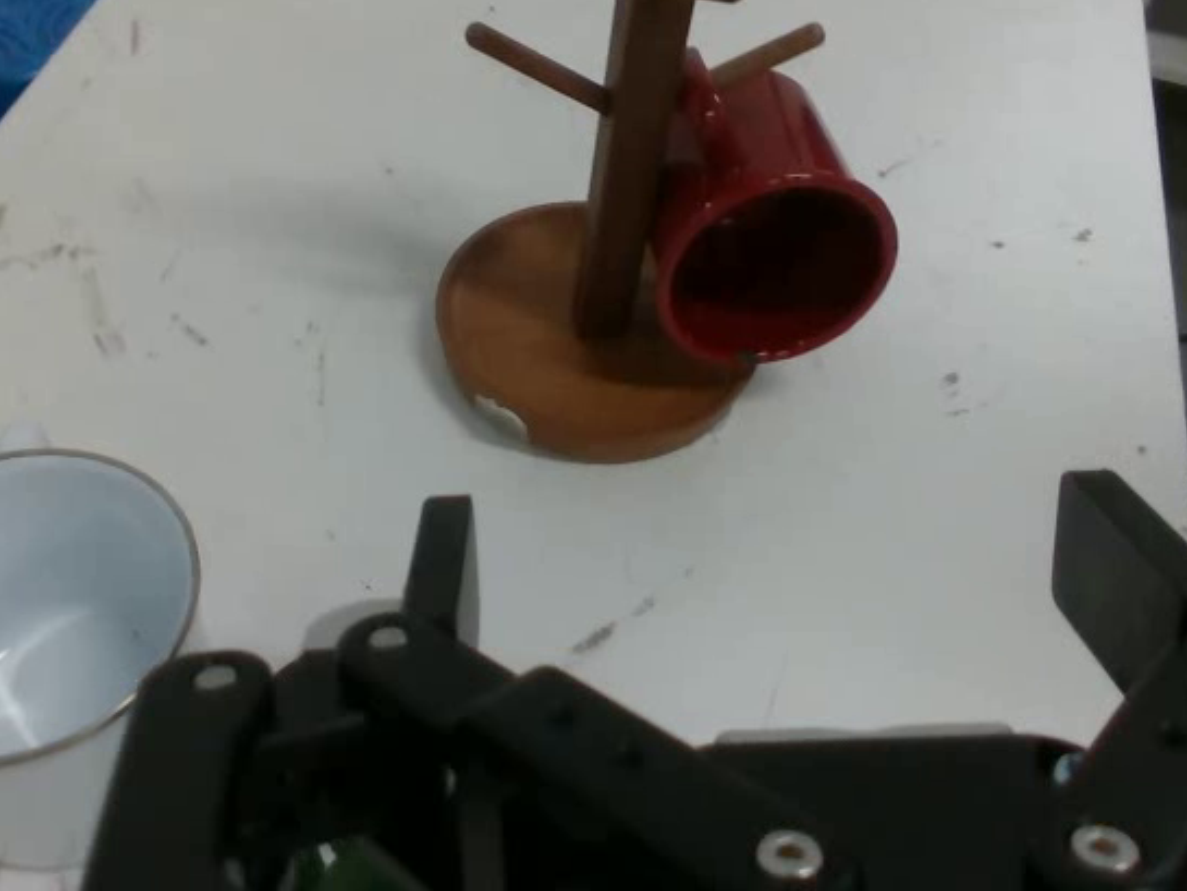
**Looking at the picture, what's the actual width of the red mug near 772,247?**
~9.4 centimetres

